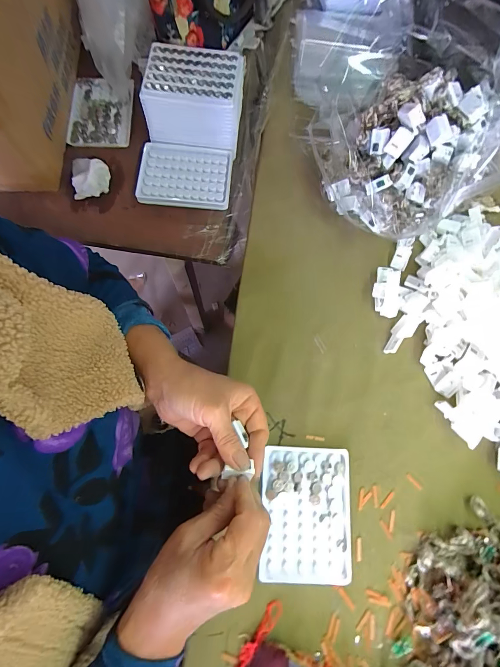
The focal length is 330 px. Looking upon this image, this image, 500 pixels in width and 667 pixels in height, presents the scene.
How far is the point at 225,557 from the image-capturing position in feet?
0.72

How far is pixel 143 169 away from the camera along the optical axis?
0.47 meters

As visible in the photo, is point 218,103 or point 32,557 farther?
point 218,103

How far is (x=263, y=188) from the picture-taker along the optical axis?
17.83 inches

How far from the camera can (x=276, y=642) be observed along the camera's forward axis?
316mm

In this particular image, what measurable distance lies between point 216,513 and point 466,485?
291 millimetres

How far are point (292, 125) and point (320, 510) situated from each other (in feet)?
1.64

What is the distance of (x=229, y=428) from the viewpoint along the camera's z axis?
0.28m

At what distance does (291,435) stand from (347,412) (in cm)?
7.1

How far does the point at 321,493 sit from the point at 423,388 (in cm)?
17.3

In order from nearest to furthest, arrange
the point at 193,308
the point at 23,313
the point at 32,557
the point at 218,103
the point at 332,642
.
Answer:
the point at 23,313 → the point at 32,557 → the point at 332,642 → the point at 218,103 → the point at 193,308

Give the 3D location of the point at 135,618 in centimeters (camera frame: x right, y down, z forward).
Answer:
(-8.3, 20.7, 23.6)

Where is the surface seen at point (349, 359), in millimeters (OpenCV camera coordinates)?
(120, 31, 393)

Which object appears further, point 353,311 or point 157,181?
point 157,181

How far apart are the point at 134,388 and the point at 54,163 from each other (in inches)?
14.70

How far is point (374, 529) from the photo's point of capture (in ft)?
1.15

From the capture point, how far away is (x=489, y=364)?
379mm

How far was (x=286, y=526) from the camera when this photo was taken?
1.131ft

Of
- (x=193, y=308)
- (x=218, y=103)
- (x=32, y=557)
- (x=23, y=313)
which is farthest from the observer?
(x=193, y=308)

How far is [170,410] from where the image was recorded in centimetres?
29.5

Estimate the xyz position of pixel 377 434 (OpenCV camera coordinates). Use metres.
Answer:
(0.147, 0.117, 0.376)

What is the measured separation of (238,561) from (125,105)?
61.4 cm

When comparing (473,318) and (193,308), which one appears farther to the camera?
(193,308)
